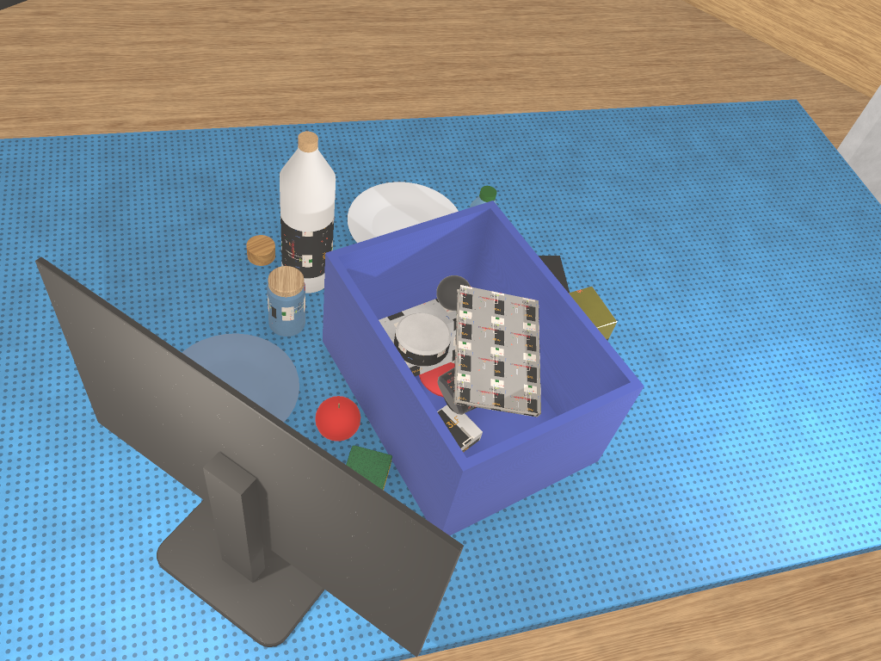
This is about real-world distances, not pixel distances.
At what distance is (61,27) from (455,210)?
254.5 centimetres

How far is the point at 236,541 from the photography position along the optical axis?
99.7cm

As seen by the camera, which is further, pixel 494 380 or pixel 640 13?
pixel 640 13

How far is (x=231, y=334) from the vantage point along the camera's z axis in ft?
4.318

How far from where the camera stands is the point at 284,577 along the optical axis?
1090 millimetres

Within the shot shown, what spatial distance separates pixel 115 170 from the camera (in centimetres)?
152.9

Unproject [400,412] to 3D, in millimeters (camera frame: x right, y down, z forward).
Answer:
(-57, 116, 1124)

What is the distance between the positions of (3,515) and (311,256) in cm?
59.3

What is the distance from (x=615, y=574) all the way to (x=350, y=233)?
77.4cm

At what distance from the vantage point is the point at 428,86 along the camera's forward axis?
337.7 centimetres

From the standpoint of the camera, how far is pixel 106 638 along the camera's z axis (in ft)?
3.351

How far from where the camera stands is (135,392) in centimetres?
93.1

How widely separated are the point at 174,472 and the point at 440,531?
0.486m

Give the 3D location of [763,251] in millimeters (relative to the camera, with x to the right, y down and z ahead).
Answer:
(669, -163, 1644)

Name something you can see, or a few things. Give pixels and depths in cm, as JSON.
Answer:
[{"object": "jar", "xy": [286, 301], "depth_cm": 126.8}, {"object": "book", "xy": [497, 352], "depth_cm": 114.6}]

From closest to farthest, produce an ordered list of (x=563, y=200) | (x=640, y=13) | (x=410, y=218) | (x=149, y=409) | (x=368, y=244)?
(x=149, y=409), (x=368, y=244), (x=410, y=218), (x=563, y=200), (x=640, y=13)

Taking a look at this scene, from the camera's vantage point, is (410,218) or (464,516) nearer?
(464,516)

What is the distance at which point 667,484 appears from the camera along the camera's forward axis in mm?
1274
